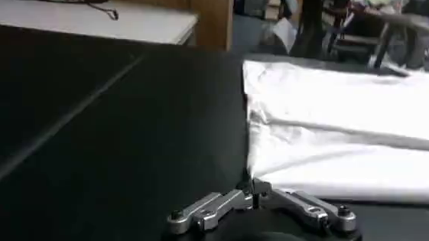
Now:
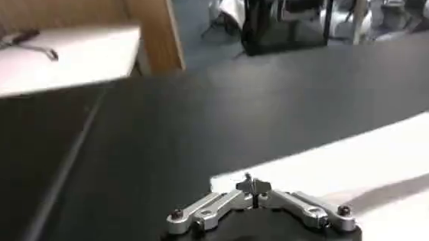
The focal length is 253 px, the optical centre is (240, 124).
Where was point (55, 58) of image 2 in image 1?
[115, 18]
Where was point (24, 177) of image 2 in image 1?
[56, 91]
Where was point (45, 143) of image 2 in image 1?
[85, 71]
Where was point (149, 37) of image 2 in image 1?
[203, 28]
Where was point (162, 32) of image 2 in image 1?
[217, 26]
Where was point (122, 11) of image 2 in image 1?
[185, 4]
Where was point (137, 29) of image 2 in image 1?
[194, 16]
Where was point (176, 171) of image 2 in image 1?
[203, 123]
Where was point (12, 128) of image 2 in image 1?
[61, 55]
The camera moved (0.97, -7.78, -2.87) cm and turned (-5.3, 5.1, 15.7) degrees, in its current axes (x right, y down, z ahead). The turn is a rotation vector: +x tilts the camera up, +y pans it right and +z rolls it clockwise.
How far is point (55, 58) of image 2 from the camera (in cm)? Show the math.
Same point in image 1: (115, 18)
Lens distortion: small
Without the rotation = (115, 18) rotated by (5.3, -5.1, -15.7) degrees = (50, 28)
Parallax in y = 28 - 58 = -30 px
Pixels from centre = 28 - 124 = -96 px
Depth = (focal length * move down - pixels from centre * move ahead) / parallax = (253 * (-7.78) - (-96) * (-2.87)) / (-30) = (-1968.34 - 275.52) / (-30) = -2243.86 / (-30) = 74.8 cm
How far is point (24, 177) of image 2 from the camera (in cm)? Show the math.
Same point in image 1: (56, 91)
Lens distortion: small
Without the rotation = (56, 91) rotated by (5.3, -5.1, -15.7) degrees = (12, 123)
Parallax in y = 123 - 177 = -54 px
Pixels from centre = 123 - 124 = -1 px
Depth = (focal length * move down - pixels from centre * move ahead) / parallax = (253 * (-7.78) - (-1) * (-2.87)) / (-54) = (-1968.34 - 2.87) / (-54) = -1971.21 / (-54) = 36.5 cm
